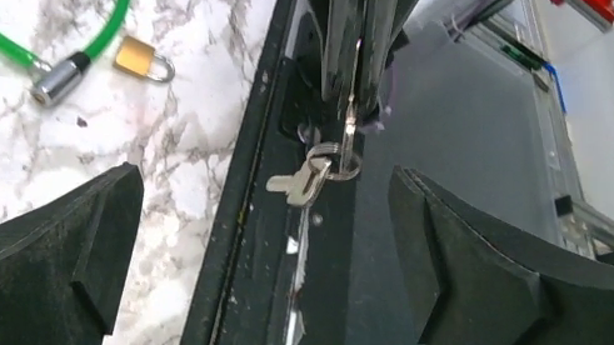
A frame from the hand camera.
> Is the sign of range_to(the brass padlock) minus range_to(the tiny silver key at (300, 186)) negative or positive?
Positive.
> In the camera image, the tiny silver key at (300, 186) is absent from which side of the brass padlock: right or left?
Left.
> Would `dist(the tiny silver key at (300, 186)) < dist(the brass padlock)` evaluate to true, with dist measured from the camera?
Yes.
> In this photo, which edge of the brass padlock faces toward the tiny silver key at (300, 186): right or left?
Right.
> Suppose the gripper picks items starting from the bottom of the frame and working up. Which of the brass padlock or the tiny silver key at (300, 186) does it pick second?
The brass padlock.
> Measuring in pixels up from the bottom edge of the photo, is the tiny silver key at (300, 186) at a greater height than the brass padlock?
No.
